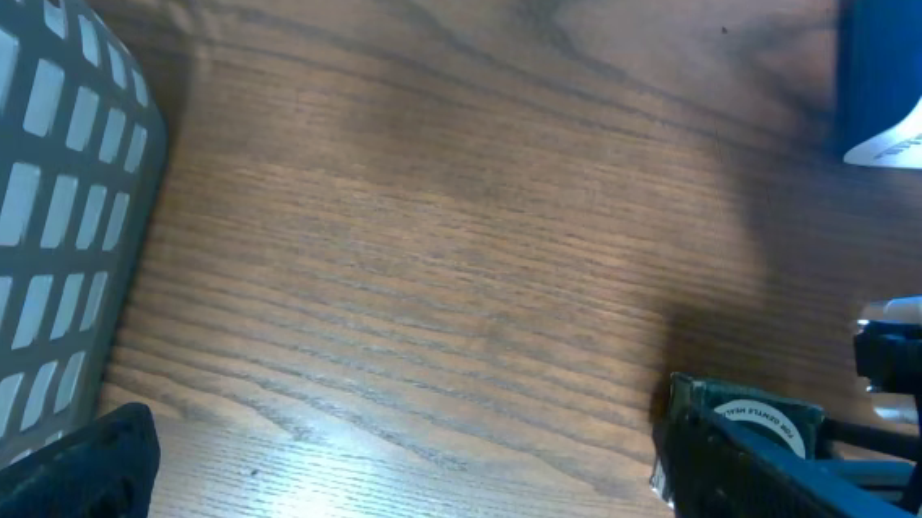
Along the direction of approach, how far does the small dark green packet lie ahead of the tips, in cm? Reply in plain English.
About 11.3 cm.
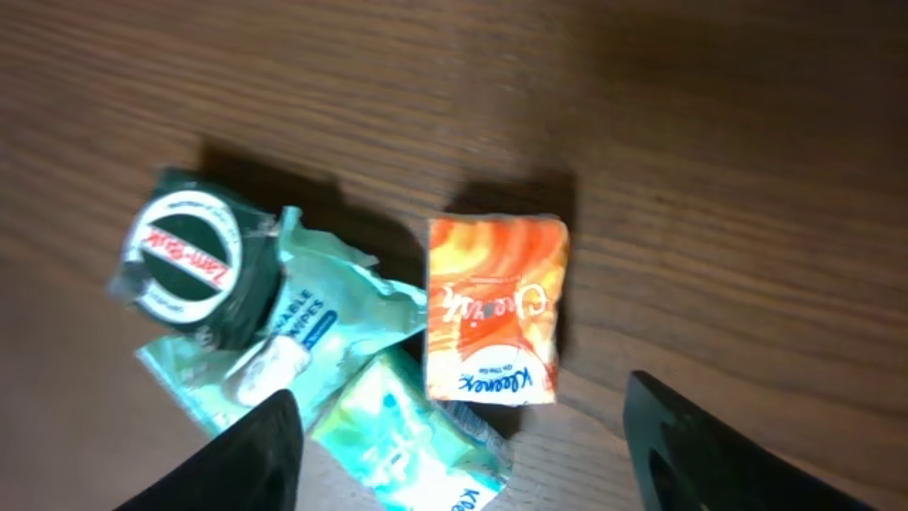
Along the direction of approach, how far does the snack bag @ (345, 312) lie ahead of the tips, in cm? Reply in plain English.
About 8.1 cm.
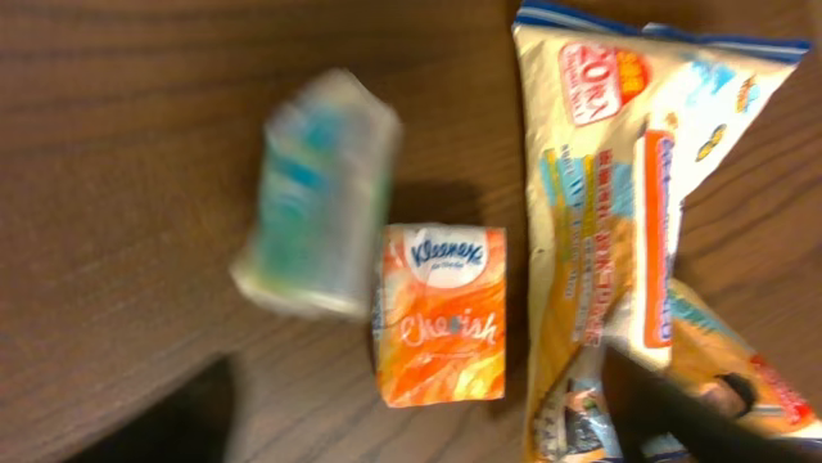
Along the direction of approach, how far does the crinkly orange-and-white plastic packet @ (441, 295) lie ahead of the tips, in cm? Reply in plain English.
About 7.1 cm.
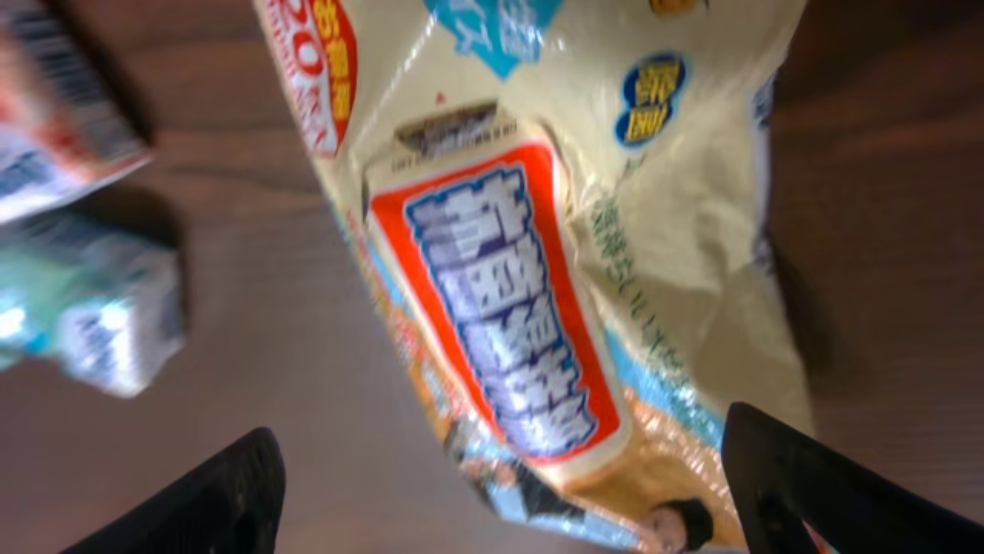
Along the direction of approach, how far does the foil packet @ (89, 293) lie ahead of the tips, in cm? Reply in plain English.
About 6.6 cm.
